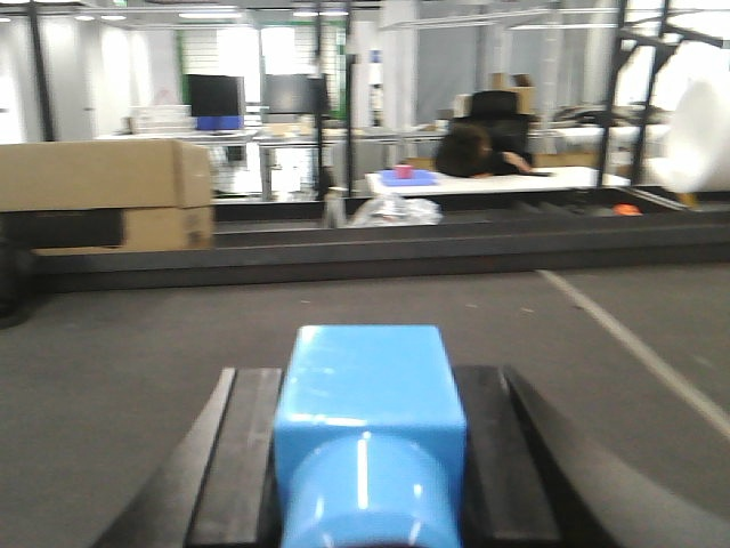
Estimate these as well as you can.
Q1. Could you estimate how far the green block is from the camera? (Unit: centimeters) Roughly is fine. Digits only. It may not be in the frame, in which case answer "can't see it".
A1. can't see it

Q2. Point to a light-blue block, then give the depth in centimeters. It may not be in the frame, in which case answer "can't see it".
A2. 367,400, 9 centimetres

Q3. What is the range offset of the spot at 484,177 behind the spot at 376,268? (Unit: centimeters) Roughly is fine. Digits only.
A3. 124

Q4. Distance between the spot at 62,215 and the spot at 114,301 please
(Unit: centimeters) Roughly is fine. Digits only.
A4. 20

